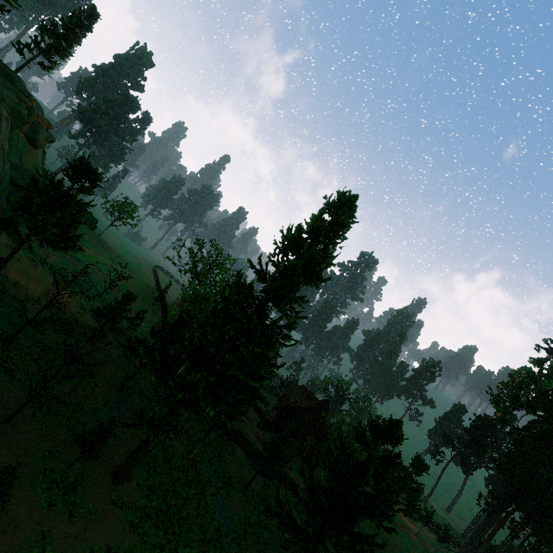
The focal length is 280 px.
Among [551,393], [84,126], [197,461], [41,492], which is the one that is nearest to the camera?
[41,492]

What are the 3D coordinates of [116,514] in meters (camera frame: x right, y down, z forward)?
(-9.49, 14.10, 16.38)

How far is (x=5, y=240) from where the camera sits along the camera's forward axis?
2681 cm

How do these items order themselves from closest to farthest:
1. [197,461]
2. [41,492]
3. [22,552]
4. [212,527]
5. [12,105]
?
[22,552]
[41,492]
[212,527]
[197,461]
[12,105]

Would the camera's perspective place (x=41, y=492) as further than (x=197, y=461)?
No

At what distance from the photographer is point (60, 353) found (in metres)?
22.4

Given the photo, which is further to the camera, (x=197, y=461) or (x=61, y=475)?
(x=197, y=461)

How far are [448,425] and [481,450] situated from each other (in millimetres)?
17750

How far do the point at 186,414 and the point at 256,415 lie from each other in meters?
27.2

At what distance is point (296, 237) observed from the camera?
60.8 feet

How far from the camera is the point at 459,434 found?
244ft

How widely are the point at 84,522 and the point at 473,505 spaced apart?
4212 inches

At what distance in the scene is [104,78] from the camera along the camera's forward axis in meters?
74.1

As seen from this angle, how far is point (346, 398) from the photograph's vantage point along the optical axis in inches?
2552

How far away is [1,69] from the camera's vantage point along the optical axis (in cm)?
3300

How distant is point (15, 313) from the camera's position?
21422mm

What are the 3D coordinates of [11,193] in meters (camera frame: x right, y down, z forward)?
(-30.04, -9.36, 31.36)

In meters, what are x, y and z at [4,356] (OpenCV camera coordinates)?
(-17.87, 5.26, 18.19)

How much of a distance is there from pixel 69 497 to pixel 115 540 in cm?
347

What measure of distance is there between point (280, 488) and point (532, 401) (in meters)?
48.4

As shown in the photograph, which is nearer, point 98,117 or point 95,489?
point 95,489

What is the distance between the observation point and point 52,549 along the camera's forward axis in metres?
12.9

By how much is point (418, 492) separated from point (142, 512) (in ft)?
125
